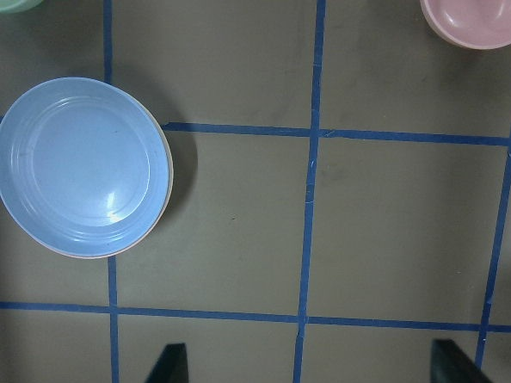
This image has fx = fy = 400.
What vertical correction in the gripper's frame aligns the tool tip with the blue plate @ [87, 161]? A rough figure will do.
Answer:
It's 3 inches up in the gripper's frame.
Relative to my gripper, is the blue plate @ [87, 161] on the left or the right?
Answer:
I'm going with left.
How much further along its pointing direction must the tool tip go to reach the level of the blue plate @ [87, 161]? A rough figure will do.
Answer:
Estimated 13 inches.
